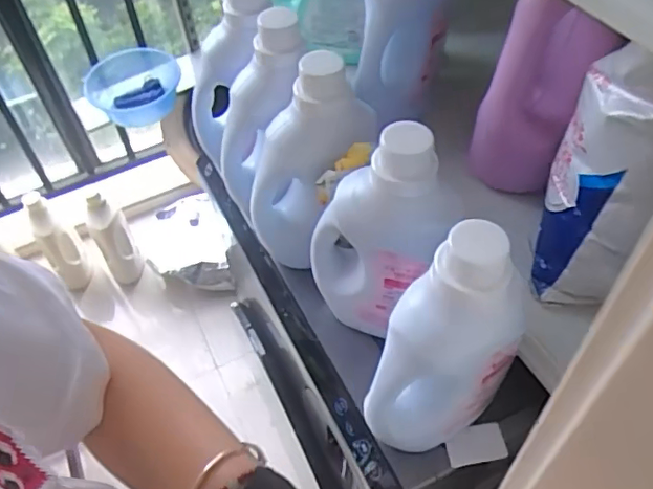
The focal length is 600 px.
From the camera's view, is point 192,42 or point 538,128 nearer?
point 538,128

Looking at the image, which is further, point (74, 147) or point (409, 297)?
point (74, 147)

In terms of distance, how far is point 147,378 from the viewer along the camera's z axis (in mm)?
402

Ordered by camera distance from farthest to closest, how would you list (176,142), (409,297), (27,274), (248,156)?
(176,142), (248,156), (409,297), (27,274)

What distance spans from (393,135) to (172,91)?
3.722ft

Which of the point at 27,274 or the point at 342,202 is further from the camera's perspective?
the point at 342,202

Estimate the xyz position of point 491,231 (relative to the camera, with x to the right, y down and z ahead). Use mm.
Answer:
(124, -9, 454)

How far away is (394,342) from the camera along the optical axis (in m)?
0.508

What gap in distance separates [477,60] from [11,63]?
1.503 metres

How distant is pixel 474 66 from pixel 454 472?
1.899ft

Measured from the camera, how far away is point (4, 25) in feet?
5.382

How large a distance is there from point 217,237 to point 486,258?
1.499 m

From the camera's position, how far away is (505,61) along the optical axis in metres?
0.676

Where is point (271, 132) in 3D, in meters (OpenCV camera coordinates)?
(-0.060, -0.123, 0.660)

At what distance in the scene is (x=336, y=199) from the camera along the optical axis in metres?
0.604

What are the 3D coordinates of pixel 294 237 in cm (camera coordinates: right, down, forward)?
(-4.1, -0.9, 75.7)

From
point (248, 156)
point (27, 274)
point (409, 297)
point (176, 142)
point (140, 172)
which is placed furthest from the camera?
point (140, 172)

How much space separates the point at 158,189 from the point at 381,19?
4.709 ft

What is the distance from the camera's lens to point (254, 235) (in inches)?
33.49

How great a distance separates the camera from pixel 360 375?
72.5 cm

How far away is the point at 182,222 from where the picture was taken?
75.32 inches

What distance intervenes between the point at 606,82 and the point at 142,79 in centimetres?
131.6

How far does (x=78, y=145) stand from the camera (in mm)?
2021
